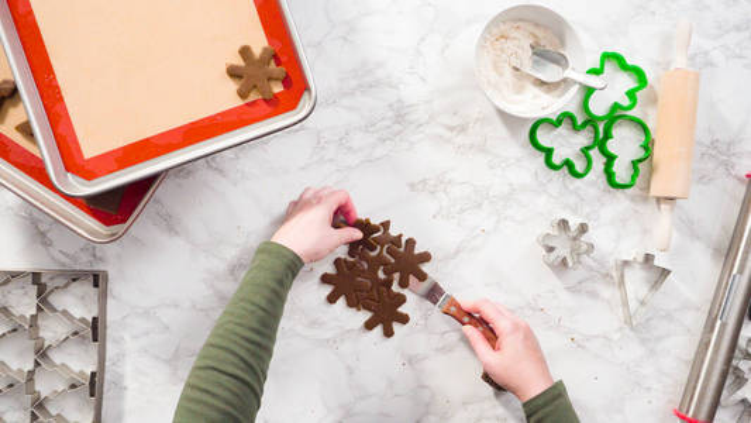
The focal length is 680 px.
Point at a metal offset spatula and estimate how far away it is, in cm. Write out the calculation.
Location: (455, 313)
Endpoints: (413, 277), (505, 389)
Size in pixels = √((505 − 413)² + (389 − 277)²) = 145 px
Real size ≈ 18.1 cm
Distance from the camera = focal length × real size ÷ size in pixels = 680 × 18.1 ÷ 145 = 84.9 cm
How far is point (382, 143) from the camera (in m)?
0.87
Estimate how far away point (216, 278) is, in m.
0.86
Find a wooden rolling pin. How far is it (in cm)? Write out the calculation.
Location: (675, 134)
Endpoints: (664, 250), (686, 21)
Size in pixels = √((686 − 664)² + (250 − 21)²) = 230 px
Real size ≈ 28.8 cm
Distance from the camera = focal length × real size ÷ size in pixels = 680 × 28.8 ÷ 230 = 85.1 cm
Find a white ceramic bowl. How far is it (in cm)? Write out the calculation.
Location: (567, 48)
Endpoints: (513, 114), (550, 10)
Size in pixels = √((550 − 513)² + (114 − 10)²) = 110 px
Real size ≈ 13.7 cm
Distance from the camera = focal length × real size ÷ size in pixels = 680 × 13.7 ÷ 110 = 84.7 cm
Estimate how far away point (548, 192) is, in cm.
89.0
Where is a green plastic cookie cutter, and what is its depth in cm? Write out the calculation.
Location: (551, 148)
Endpoints: (533, 123), (591, 158)
Size in pixels = √((591 − 533)² + (158 − 123)²) = 68 px
Real size ≈ 8.7 cm
Distance from the camera = focal length × real size ÷ size in pixels = 680 × 8.7 ÷ 68 = 87.0 cm
